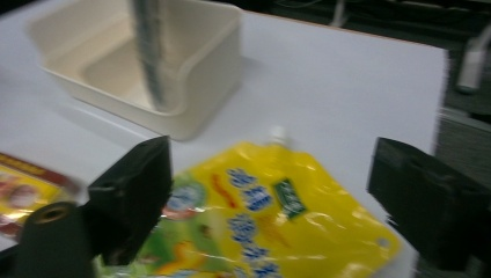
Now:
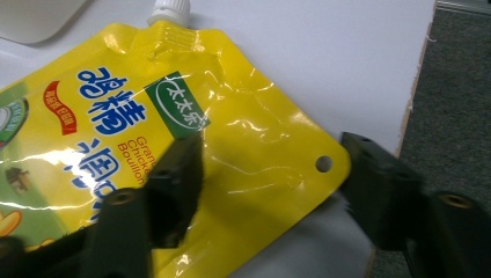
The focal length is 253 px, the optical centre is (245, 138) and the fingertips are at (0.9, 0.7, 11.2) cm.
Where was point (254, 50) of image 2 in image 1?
[328, 166]
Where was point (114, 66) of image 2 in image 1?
[247, 168]
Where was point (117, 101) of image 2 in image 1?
[254, 191]
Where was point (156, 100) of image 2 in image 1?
[276, 193]
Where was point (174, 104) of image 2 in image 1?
[286, 197]
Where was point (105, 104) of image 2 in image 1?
[248, 192]
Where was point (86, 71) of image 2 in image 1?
[231, 169]
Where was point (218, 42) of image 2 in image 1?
[308, 161]
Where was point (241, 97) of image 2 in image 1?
[326, 197]
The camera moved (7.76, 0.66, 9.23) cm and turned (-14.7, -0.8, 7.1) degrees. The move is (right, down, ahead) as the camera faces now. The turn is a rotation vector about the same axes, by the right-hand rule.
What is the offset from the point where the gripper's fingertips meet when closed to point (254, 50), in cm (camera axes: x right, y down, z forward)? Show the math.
Same point in image 1: (328, 166)
Lens distortion: small
Corrected for the turn = (328, 166) rotated by (14.7, 0.8, -7.1) degrees = (332, 90)
Parallax in x = 332 - 254 = 78 px
Pixels from centre = 332 - 245 = 87 px
Depth = (focal length * move right - pixels from centre * move ahead) / parallax = (253 * 7.76 - 87 * 9.23) / 78 = (1963.28 - 803.01) / 78 = 1160.27 / 78 = 14.9 cm
Right of the camera = (x - centre x) * depth / focal length = (254 - 245) * 14.9 / 253 = 0.5 cm
Down from the camera = (y - centre y) * depth / focal length = (50 - 138) * 14.9 / 253 = -5.2 cm
From the fingertips = (right, down, depth) - fingertips = (0.5, -5.2, 14.9) - (0.9, 0.7, 11.2) = (-0.4, -5.9, 3.7) cm
Would the fingertips close on that exact spot? no
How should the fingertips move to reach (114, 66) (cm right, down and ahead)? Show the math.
Same point in image 1: (247, 168)
Lens distortion: small
Corrected for the turn = (247, 168) rotated by (14.7, 0.8, -7.1) degrees = (250, 102)
Parallax in x = 250 - 114 = 136 px
Pixels from centre = 250 - 245 = 5 px
Depth = (focal length * move right - pixels from centre * move ahead) / parallax = (253 * 7.76 - 5 * 9.23) / 136 = (1963.28 - 46.15) / 136 = 1917.13 / 136 = 14.1 cm
Right of the camera = (x - centre x) * depth / focal length = (114 - 245) * 14.1 / 253 = -7.3 cm
Down from the camera = (y - centre y) * depth / focal length = (66 - 138) * 14.1 / 253 = -4.0 cm
From the fingertips = (right, down, depth) - fingertips = (-7.3, -4.0, 14.1) - (0.9, 0.7, 11.2) = (-8.2, -4.7, 2.9) cm
Would the fingertips close on that exact spot? no
